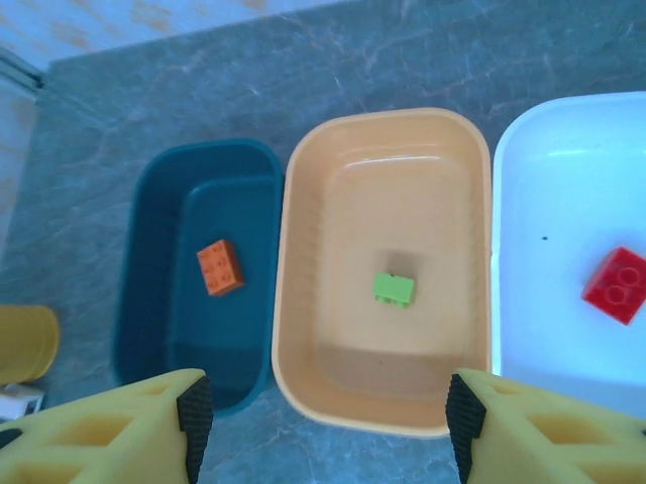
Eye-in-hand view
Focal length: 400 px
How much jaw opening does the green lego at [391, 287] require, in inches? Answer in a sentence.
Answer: The green lego at [391, 287] is roughly 1.3 in across.
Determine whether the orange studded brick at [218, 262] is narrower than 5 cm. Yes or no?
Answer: yes
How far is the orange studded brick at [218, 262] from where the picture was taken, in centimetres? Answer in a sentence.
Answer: The orange studded brick at [218, 262] lies at roughly 39.4 cm from the camera.
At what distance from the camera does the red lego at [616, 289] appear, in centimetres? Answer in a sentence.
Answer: The range from the camera to the red lego at [616, 289] is 27.8 cm.
